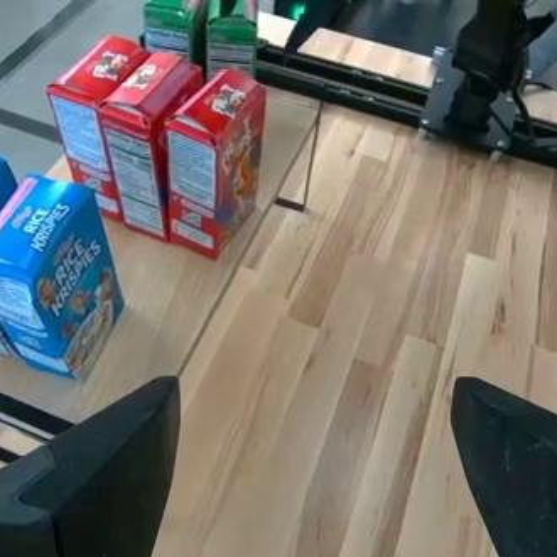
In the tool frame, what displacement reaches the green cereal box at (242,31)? 3.6 centimetres to the left, 11.3 centimetres up, 37.1 centimetres forward
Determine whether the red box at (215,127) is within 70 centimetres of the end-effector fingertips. Yes
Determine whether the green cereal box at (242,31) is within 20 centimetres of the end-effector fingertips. No
